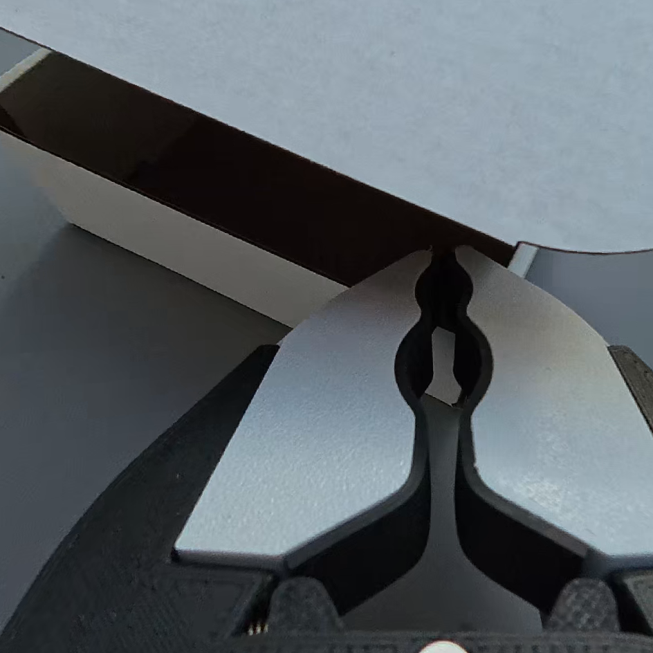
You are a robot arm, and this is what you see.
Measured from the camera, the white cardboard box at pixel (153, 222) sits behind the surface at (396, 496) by 0.103 m.
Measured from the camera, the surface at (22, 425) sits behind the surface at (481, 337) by 0.089 m.
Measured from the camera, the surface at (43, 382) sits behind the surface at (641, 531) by 0.127 m.
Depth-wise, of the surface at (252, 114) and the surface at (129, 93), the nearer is the surface at (252, 114).
